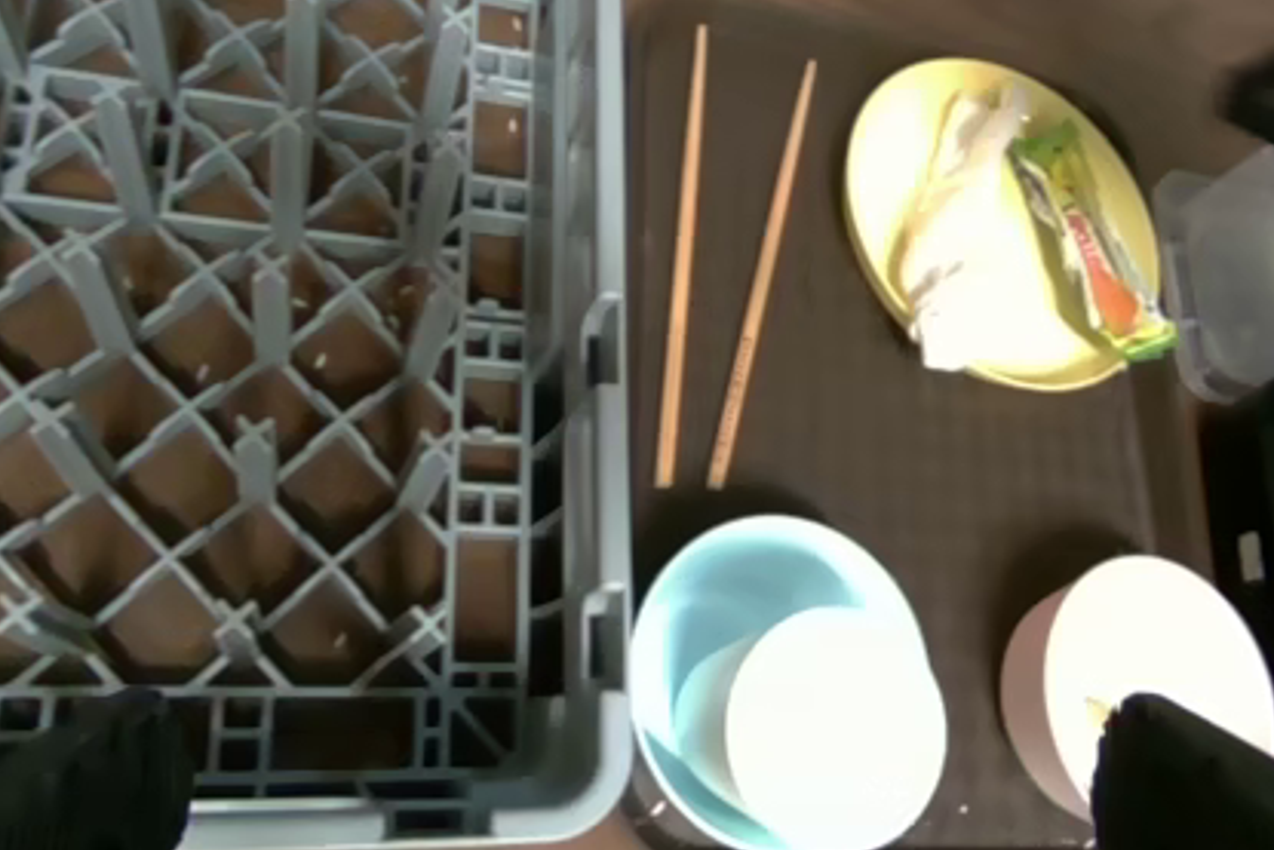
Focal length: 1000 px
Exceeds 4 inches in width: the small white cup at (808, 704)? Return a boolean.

false

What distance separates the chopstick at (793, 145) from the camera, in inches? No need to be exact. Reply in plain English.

From the viewpoint of this photo, the chopstick at (793, 145) is 19 inches away.

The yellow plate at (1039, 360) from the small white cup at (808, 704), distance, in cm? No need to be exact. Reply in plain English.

In the real scene, the yellow plate at (1039, 360) and the small white cup at (808, 704) are separated by 26 centimeters, point to point.

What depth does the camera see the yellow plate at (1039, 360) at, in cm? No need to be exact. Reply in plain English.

From the viewpoint of this photo, the yellow plate at (1039, 360) is 50 centimeters away.

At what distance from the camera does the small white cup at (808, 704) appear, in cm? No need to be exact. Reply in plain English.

From the viewpoint of this photo, the small white cup at (808, 704) is 32 centimeters away.

